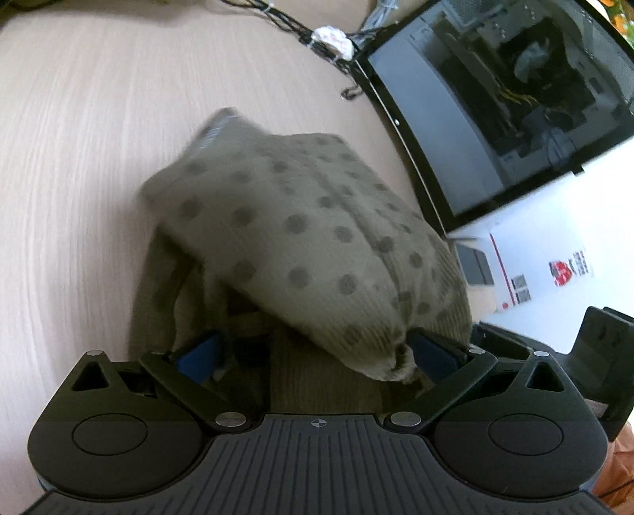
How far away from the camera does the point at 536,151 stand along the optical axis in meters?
0.26

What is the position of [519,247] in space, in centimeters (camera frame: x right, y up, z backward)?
(36.6, 2.5, -44.3)

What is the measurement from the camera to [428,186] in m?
0.38

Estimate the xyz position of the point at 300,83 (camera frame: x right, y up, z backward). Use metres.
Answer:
(-0.022, 0.223, -0.321)

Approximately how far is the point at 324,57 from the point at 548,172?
1.219 ft

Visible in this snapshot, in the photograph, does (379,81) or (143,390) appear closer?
(143,390)

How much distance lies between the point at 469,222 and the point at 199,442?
373mm

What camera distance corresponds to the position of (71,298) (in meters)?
0.11

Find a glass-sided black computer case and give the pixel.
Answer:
(495, 99)

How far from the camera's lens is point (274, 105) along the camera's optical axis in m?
0.27

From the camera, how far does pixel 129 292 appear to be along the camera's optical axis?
0.13 m

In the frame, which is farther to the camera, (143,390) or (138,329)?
(138,329)

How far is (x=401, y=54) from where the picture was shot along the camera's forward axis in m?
0.38

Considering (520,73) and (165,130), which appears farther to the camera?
(520,73)

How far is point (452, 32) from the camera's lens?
308mm

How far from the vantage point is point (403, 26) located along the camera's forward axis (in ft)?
1.19

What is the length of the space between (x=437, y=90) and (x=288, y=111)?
0.758 ft

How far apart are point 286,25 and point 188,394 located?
508 millimetres
